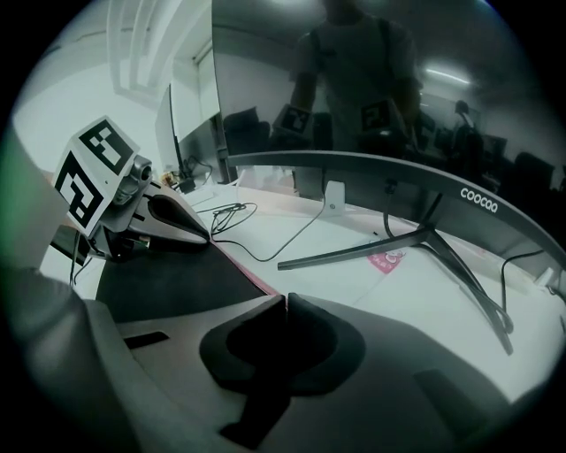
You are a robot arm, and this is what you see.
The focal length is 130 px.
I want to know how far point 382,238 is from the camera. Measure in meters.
0.179
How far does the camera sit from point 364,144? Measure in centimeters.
9.0
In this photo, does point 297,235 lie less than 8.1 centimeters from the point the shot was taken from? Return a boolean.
False
